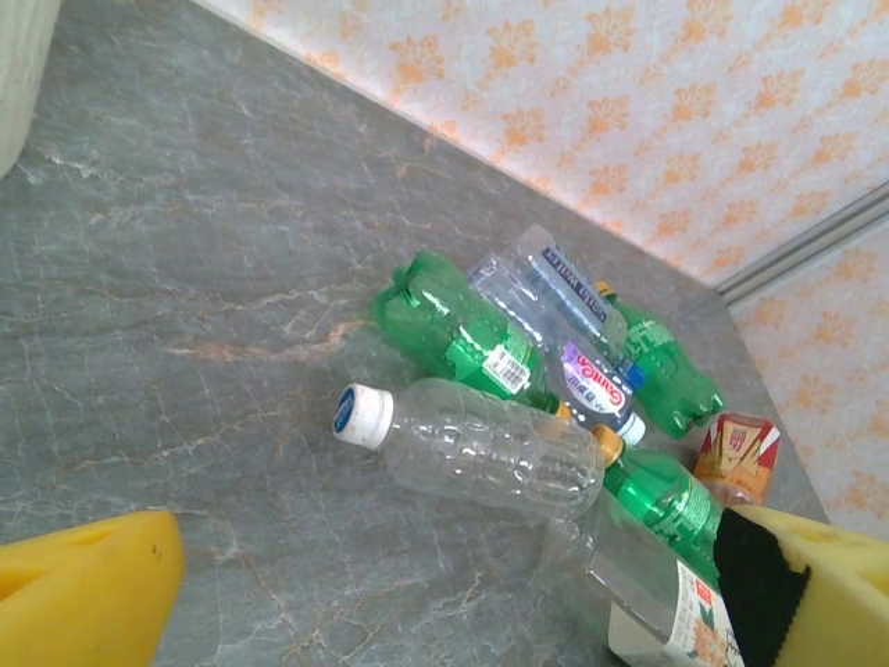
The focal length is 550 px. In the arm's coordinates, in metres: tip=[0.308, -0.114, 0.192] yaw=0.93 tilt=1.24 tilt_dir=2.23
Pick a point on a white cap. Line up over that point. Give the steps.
White cap: pixel (366, 409)
Going straight down, the gripper lands: below the image
Offset right in the image ≈ 0.052 m
Offset up in the image ≈ 0.112 m
Image right, in the arm's axes = (cos(yaw), sin(yaw)) = (cos(0.93), sin(0.93)) = (0.598, 0.802)
Image up, in the arm's axes = (-sin(yaw), cos(yaw)) = (-0.802, 0.598)
Move = offset right × image right + offset up × image up = 0.052 × (0.598, 0.802) + 0.112 × (-0.802, 0.598) = (-0.059, 0.109) m
New position = tip + move = (0.308, -0.114) + (-0.059, 0.109) = (0.249, -0.005) m
Length of the move = √((-0.059)² + 0.109²) = 0.124 m
Lined up already (within 0.02 m)? 0.124 ≥ 0.02, so no
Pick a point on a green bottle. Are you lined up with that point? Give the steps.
Green bottle: pixel (431, 313)
Going straight down, the gripper lands: below the image
Offset right in the image ≈ 0.084 m
Offset up in the image ≈ 0.186 m
Image right, in the arm's axes = (cos(yaw), sin(yaw)) = (cos(0.93), sin(0.93)) = (0.598, 0.802)
Image up, in the arm's axes = (-sin(yaw), cos(yaw)) = (-0.802, 0.598)
Move = offset right × image right + offset up × image up = 0.084 × (0.598, 0.802) + 0.186 × (-0.802, 0.598) = (-0.099, 0.179) m
New position = tip + move = (0.308, -0.114) + (-0.099, 0.179) = (0.209, 0.065) m
Length of the move = √((-0.099)² + 0.179²) = 0.205 m
Lined up (within 0.02 m)? 0.205 ≥ 0.02, so no
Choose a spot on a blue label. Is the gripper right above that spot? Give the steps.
Blue label: pixel (553, 256)
Going straight down, the gripper lands: below the image
Offset right in the image ≈ 0.194 m
Offset up in the image ≈ 0.297 m
Image right, in the arm's axes = (cos(yaw), sin(yaw)) = (cos(0.93), sin(0.93)) = (0.598, 0.802)
Image up, in the arm's axes = (-sin(yaw), cos(yaw)) = (-0.802, 0.598)
Move = offset right × image right + offset up × image up = 0.194 × (0.598, 0.802) + 0.297 × (-0.802, 0.598) = (-0.122, 0.333) m
New position = tip + move = (0.308, -0.114) + (-0.122, 0.333) = (0.186, 0.219) m
Length of the move = √((-0.122)² + 0.333²) = 0.355 m
Lined up (within 0.02 m)? 0.355 ≥ 0.02, so no
